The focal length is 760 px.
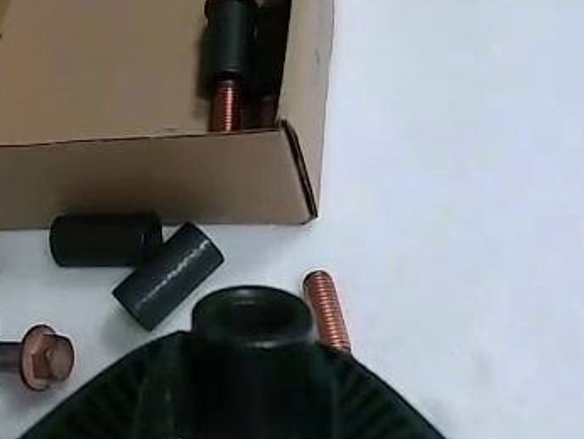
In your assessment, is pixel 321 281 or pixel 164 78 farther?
pixel 164 78

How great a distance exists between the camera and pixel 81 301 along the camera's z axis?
0.26 m

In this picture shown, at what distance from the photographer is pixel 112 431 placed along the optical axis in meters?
0.10

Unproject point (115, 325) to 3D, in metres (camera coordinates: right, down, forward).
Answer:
(-0.059, 0.035, 0.250)

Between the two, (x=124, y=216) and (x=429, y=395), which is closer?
(x=429, y=395)

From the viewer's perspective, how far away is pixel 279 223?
258mm

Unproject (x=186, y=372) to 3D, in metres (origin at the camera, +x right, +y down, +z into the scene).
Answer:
(-0.018, 0.026, 0.126)

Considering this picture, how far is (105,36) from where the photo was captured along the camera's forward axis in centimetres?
31.8

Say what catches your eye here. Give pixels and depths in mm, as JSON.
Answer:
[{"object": "cardboard box", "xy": [83, 166], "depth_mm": 238}]

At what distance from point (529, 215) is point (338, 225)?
0.199ft

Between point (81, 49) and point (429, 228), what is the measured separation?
16.6cm

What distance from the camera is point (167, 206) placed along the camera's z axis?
0.834 feet

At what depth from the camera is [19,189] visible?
9.97 inches

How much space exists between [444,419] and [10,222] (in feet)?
0.54

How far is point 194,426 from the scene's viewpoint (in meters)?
0.13

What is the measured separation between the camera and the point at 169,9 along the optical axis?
0.32 m

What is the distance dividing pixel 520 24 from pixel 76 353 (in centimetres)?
19.6
